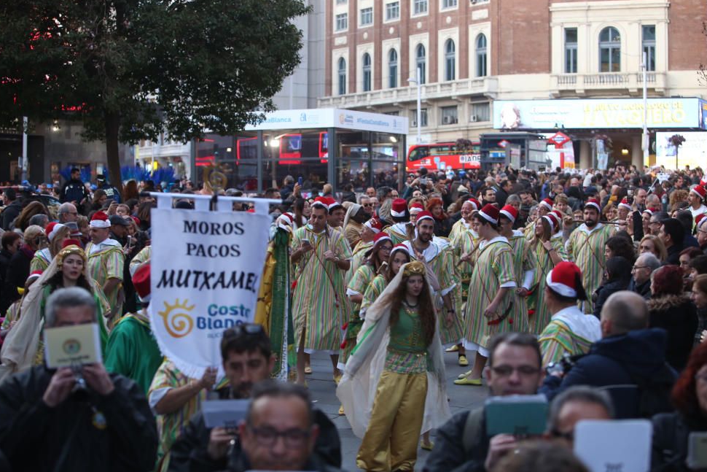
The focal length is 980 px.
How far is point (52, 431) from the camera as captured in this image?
400cm

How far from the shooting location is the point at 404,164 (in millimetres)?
30908

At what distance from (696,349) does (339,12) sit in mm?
71562

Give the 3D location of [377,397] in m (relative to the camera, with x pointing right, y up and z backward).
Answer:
(0.19, -1.23, -7.50)

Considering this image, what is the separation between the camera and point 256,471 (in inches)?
123

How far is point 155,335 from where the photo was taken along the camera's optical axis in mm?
4718

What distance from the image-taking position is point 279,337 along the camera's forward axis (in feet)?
25.1

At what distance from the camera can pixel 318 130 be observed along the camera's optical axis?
89.5ft

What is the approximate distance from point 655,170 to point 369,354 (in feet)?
89.4

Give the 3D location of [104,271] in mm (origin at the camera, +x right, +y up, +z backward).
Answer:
(-2473, -355, -9781)

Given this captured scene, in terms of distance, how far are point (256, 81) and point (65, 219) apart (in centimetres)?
1147

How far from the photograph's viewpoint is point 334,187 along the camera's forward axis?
26.5 metres

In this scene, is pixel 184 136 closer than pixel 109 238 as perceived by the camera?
No

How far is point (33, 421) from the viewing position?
3.89 meters

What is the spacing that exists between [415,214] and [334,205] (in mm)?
1011

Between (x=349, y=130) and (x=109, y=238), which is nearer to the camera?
(x=109, y=238)

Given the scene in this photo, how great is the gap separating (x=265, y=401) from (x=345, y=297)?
736cm

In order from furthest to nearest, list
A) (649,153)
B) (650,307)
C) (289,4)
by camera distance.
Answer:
(649,153)
(289,4)
(650,307)

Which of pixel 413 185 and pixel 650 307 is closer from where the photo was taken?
pixel 650 307

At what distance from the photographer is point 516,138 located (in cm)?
3725

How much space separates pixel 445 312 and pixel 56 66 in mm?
13707

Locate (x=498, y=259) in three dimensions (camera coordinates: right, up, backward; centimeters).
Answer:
(152, -24, -1027)

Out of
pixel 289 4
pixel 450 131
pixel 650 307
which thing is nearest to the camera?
pixel 650 307
